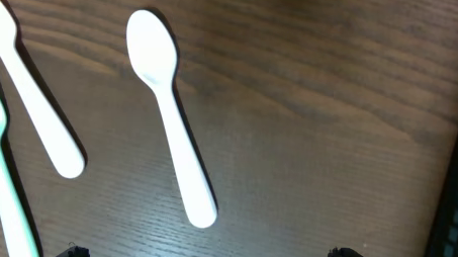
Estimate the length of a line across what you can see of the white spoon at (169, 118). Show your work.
True size ≈ 16.1 cm
Edge pixels: (142, 10), (197, 227)
Size in pixels = √((197 − 142)² + (227 − 10)²) = 224 px
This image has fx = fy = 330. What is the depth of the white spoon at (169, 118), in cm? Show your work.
Depth = focal length × true size ÷ size in pixels = 330 × 16.1 ÷ 224 = 23.7 cm
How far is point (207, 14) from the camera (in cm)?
23.8
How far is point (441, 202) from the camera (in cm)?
24.1
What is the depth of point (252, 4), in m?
0.236
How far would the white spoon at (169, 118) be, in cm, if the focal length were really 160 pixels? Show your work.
Depth = focal length × true size ÷ size in pixels = 160 × 16.1 ÷ 224 = 11.5 cm
